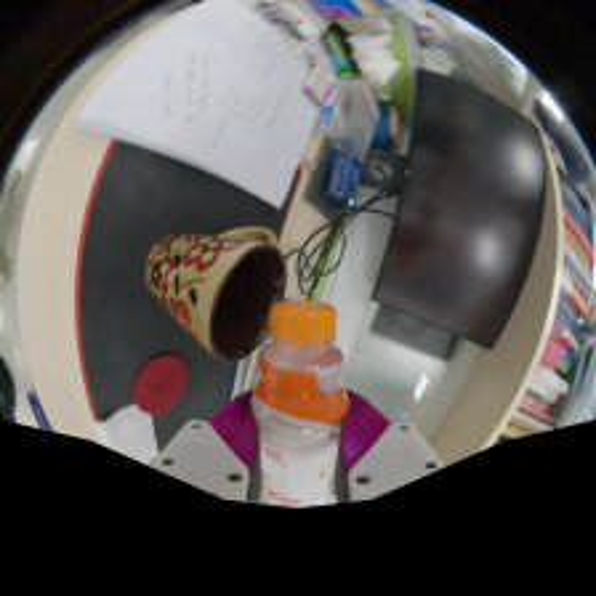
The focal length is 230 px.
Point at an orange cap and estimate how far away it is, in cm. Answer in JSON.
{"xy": [294, 320], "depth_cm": 9.9}
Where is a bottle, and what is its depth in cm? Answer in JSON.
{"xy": [301, 403], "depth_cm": 10.0}
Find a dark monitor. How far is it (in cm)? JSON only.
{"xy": [461, 246], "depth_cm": 35.4}
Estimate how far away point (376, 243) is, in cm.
50.8
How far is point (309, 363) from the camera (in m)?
0.101
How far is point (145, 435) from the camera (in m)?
0.204
